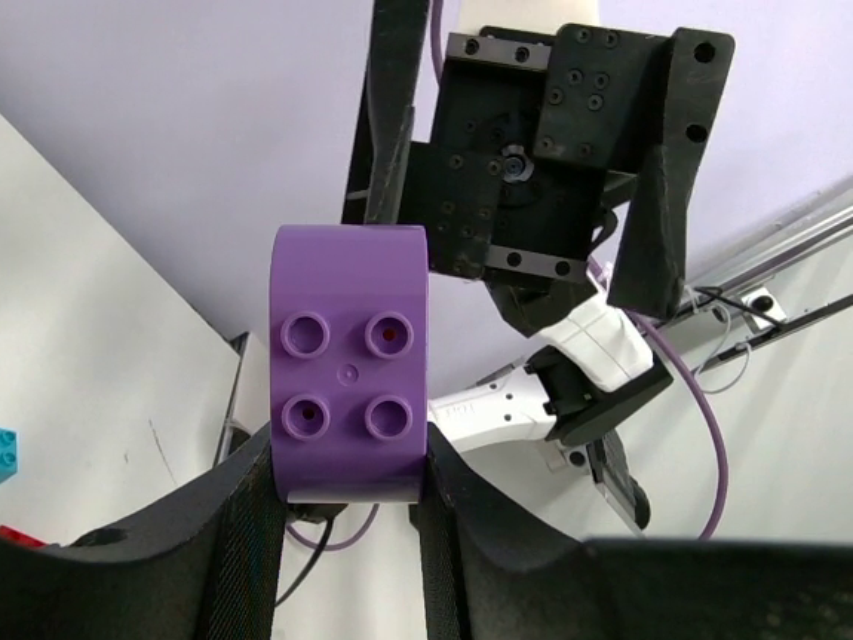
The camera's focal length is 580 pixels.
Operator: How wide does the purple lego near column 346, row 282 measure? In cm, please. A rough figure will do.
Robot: Around 3 cm.
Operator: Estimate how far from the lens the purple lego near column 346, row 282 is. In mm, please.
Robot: Around 113 mm.
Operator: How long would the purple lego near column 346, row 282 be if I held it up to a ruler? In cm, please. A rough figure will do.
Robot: Around 6 cm.
